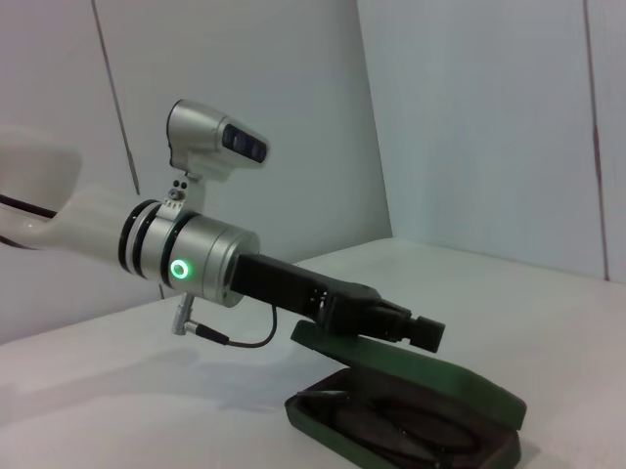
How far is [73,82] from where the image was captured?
0.692 m

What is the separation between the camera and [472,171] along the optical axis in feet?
2.399

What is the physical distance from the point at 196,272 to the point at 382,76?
1.778 feet

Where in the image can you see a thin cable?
(252, 346)

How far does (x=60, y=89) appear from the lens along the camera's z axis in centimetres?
68.6

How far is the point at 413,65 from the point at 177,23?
0.304 metres

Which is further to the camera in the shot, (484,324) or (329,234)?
(329,234)

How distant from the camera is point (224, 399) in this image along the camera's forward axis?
0.480 m

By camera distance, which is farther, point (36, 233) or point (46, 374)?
point (46, 374)

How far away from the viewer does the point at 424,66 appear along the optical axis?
2.487ft

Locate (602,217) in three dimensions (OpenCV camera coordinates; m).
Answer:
(0.279, -0.019, 0.590)

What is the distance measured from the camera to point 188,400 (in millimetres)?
488

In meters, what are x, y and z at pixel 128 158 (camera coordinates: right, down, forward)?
(-0.236, -0.096, 0.735)

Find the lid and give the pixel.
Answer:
(460,384)

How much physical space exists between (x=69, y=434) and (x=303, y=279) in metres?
0.231

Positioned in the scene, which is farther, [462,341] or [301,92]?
[301,92]

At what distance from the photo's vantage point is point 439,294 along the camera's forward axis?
2.145ft

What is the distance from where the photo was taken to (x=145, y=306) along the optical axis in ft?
2.492

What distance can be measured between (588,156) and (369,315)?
325mm
